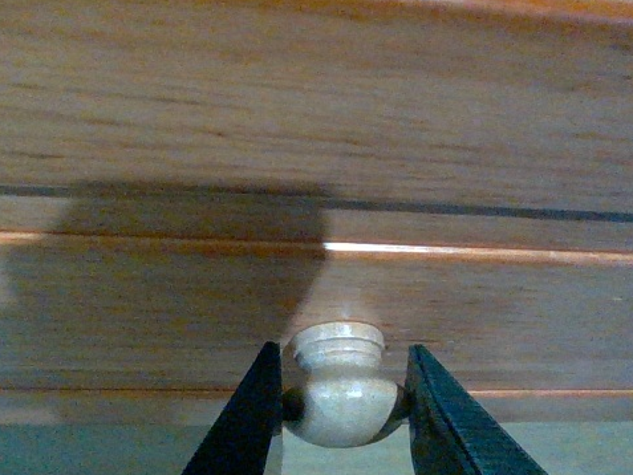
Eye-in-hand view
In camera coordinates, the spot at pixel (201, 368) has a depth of 107 mm.
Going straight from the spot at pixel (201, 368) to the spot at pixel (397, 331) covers 41 mm.
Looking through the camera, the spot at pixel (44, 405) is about 122 mm away.
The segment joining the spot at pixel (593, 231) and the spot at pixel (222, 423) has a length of 60 mm.
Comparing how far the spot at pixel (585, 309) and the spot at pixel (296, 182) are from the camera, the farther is the spot at pixel (585, 309).
